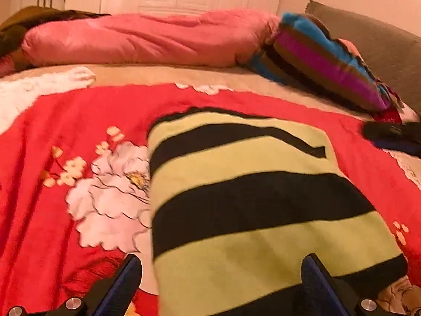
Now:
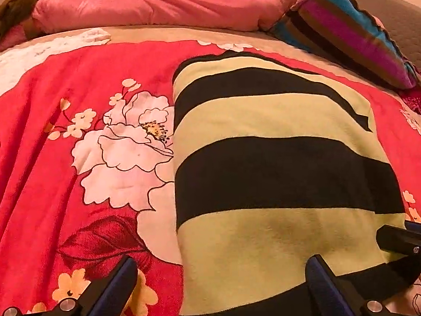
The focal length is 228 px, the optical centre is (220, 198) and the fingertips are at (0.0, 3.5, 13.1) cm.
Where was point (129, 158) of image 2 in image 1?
[116, 206]
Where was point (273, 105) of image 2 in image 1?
[235, 152]
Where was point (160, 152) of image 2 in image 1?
[142, 200]
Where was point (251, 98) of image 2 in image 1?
[214, 149]
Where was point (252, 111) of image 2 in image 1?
[218, 159]
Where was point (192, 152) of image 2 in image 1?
[166, 201]
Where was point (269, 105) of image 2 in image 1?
[232, 153]
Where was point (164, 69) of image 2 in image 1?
[144, 117]
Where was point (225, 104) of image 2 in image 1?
[192, 156]
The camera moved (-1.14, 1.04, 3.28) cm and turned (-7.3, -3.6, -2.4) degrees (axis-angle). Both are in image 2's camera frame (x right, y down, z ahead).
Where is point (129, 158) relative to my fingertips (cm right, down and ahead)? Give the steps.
In image 1: (116, 206)
Lens distortion: too large to triangulate
Depth ≈ 17.5 cm
Right of the camera ≈ -7.5 cm
Down from the camera ≈ -3.4 cm
From the fingertips = (right, down, depth) - fingertips = (-7.5, -3.4, 17.5) - (0.0, 3.5, 13.1) = (-7.5, -6.9, 4.4) cm
Between the fingers? no
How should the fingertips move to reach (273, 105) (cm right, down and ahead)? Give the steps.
In image 1: (235, 152)
Lens distortion: too large to triangulate
Depth ≈ 12.8 cm
Right of the camera ≈ 3.3 cm
Down from the camera ≈ -5.7 cm
From the fingertips = (right, down, depth) - fingertips = (3.3, -5.7, 12.8) - (0.0, 3.5, 13.1) = (3.3, -9.2, -0.3) cm
Between the fingers? no
